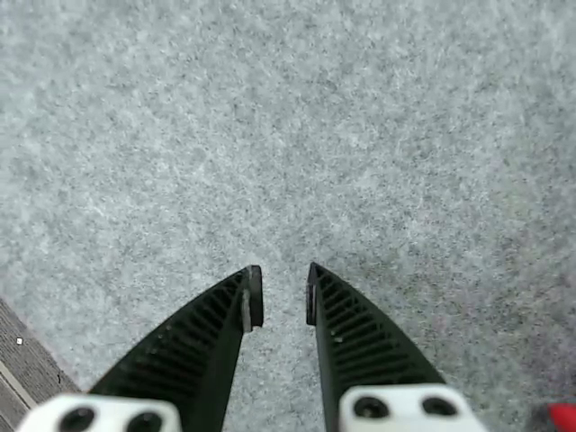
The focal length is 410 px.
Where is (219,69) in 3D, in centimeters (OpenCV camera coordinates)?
(-2.4, -5.9, 17.1)

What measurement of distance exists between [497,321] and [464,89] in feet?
0.310

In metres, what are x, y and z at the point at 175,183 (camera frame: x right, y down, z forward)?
(-0.045, -0.013, 0.184)

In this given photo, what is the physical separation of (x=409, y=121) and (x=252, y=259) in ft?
0.288

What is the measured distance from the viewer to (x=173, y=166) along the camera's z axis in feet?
0.601

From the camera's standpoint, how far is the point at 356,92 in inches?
6.46

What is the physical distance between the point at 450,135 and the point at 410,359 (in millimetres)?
103

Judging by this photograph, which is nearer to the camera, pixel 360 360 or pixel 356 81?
pixel 360 360

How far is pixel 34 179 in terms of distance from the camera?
0.196 meters

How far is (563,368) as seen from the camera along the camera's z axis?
6.59 inches

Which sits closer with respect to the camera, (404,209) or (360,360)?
(360,360)

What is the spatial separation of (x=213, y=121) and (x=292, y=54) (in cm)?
4.3

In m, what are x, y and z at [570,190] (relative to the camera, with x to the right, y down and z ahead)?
(0.113, -0.008, 0.157)

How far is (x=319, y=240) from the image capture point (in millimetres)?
177

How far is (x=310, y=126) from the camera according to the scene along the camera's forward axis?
6.67 inches

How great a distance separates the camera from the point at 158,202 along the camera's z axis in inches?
7.37

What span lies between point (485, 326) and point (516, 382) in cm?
2.7

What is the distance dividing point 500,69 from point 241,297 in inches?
5.01

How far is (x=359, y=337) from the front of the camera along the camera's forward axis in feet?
0.321

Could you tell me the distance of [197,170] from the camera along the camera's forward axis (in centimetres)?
18.2
